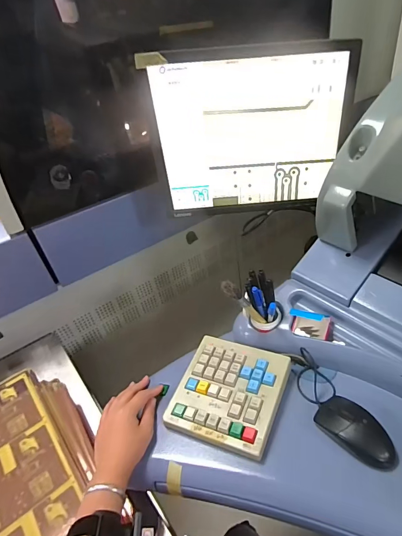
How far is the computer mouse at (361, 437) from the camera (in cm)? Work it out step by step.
Opposite edges: (320, 403), (397, 465)
True size: about 13.8 cm
Size in the image = sqrt((397 - 320)^2 + (465 - 403)^2) = 99 px
Focal length: about 350 px
Distance from the camera = focal length * true size / size in the image = 350 * 13.8 / 99 = 48.8 cm
